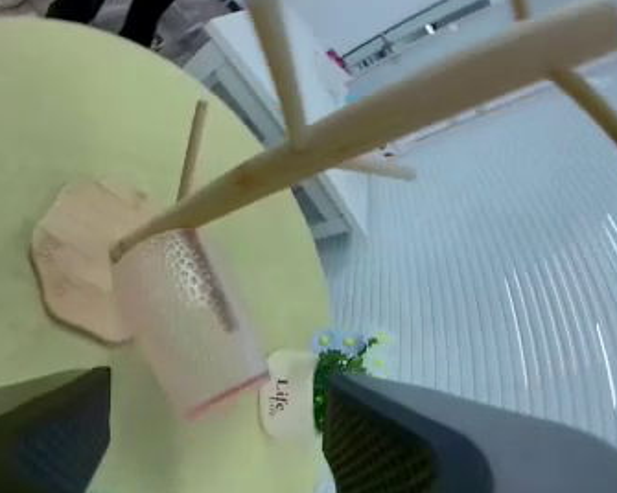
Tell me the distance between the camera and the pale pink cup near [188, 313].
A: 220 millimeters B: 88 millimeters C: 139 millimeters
C
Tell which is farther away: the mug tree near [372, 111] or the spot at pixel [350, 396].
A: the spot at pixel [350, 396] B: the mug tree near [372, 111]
B
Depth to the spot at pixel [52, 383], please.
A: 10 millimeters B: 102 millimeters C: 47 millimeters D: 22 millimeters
C
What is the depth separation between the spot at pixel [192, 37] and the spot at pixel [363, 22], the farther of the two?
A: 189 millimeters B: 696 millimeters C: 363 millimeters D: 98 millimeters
B
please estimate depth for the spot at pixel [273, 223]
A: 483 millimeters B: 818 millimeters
A
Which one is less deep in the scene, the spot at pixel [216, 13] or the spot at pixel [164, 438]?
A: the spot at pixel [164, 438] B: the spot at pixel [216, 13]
A
